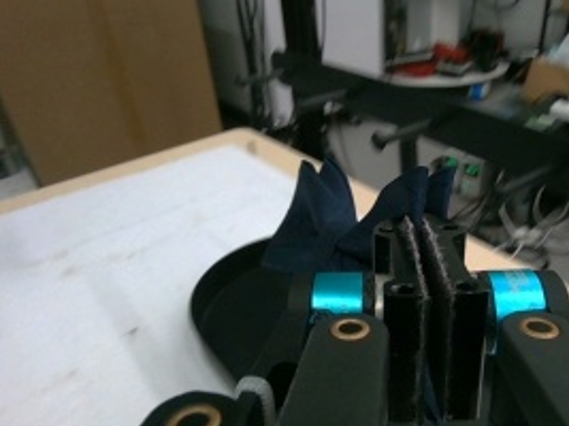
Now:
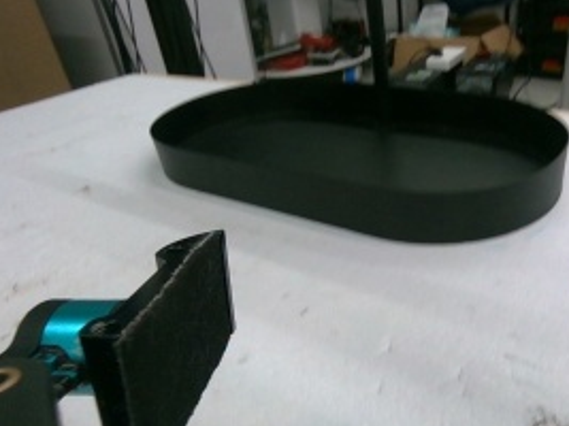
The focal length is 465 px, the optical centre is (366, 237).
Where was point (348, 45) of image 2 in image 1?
[482, 59]
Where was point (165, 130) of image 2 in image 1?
[210, 284]
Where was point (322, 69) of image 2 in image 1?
[449, 81]
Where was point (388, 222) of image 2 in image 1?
out of view
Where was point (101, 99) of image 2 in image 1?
[194, 179]
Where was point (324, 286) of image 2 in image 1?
out of view
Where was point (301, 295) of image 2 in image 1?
out of view
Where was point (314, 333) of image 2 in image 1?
out of view
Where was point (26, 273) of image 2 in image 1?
out of view
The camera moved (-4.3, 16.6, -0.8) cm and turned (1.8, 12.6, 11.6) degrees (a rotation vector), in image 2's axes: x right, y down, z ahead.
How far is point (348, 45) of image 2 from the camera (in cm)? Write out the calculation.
In image 1: (482, 59)
Lens distortion: small
With the camera's turn undone = (482, 59) rotated by (-1.8, -12.6, -11.6) degrees = (342, 70)
Disparity in y = 70 - 45 = 25 px
Pixels from centre = 70 - 237 = -167 px
Depth = (focal length * move down - pixels from centre * move ahead) / disparity = (465 * 16.6 - (-167) * (-0.8)) / 25 = (7719 - 133.6) / 25 = 7585.4 / 25 = 303.4 cm
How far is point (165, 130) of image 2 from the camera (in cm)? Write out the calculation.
In image 1: (210, 284)
Lens distortion: small
With the camera's turn undone = (210, 284) rotated by (-1.8, -12.6, -11.6) degrees = (101, 349)
Disparity in y = 349 - 130 = 219 px
Pixels from centre = 349 - 237 = 112 px
Depth = (focal length * move down - pixels from centre * move ahead) / disparity = (465 * 16.6 - 112 * (-0.8)) / 219 = (7719 - (-89.6)) / 219 = 7808.6 / 219 = 35.7 cm
